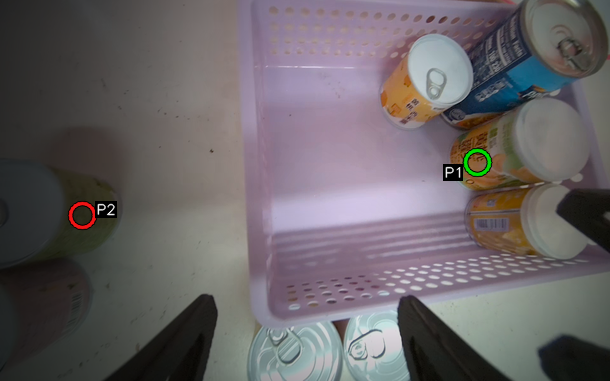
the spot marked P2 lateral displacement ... left by 181 mm
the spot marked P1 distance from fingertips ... 254 mm
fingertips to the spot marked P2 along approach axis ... 83 mm
